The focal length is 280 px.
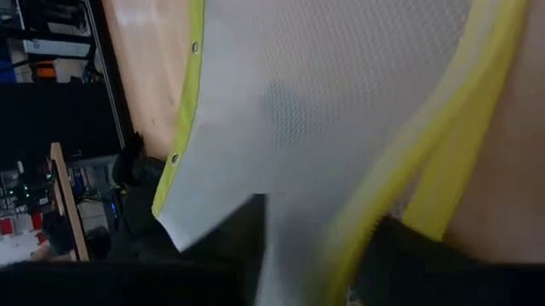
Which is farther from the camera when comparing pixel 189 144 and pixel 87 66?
pixel 87 66

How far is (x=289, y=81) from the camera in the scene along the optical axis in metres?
0.188

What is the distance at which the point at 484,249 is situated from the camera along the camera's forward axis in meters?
0.127

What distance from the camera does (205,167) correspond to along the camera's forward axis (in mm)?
233

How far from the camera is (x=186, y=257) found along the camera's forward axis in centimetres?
6.0

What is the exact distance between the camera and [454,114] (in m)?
0.118

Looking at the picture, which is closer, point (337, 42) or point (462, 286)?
point (462, 286)

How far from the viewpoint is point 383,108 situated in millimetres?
140

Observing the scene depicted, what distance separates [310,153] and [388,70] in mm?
62

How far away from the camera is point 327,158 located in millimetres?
159

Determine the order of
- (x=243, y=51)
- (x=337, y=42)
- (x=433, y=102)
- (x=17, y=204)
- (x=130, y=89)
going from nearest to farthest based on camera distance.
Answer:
(x=433, y=102), (x=337, y=42), (x=243, y=51), (x=130, y=89), (x=17, y=204)

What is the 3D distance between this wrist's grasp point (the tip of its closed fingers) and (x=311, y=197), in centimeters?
5.3

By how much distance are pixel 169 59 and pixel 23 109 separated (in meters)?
3.216

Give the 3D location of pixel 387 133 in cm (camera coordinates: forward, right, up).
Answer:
(13.7, 5.6, 1.1)

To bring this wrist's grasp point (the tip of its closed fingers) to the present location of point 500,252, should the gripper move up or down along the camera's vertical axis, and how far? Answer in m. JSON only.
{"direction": "down", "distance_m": 0.025}

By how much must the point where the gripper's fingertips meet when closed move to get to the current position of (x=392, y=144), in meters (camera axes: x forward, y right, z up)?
(0.023, 0.047, 0.025)

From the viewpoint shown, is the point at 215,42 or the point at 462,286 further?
the point at 215,42

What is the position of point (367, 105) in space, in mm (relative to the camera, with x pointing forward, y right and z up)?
(146, 49, 26)

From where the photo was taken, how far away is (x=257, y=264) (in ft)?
0.292

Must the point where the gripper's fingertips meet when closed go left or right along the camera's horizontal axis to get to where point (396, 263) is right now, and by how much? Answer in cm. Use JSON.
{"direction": "right", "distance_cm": 1.8}

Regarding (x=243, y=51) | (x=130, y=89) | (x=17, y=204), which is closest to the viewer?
(x=243, y=51)

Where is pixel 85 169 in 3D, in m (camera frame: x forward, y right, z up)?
(2.428, -1.679, -0.124)

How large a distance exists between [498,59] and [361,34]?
0.064 meters

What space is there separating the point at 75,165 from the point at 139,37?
2520mm

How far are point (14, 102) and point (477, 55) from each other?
3548 mm

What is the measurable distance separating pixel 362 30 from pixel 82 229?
8.215 ft

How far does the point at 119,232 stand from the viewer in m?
0.344
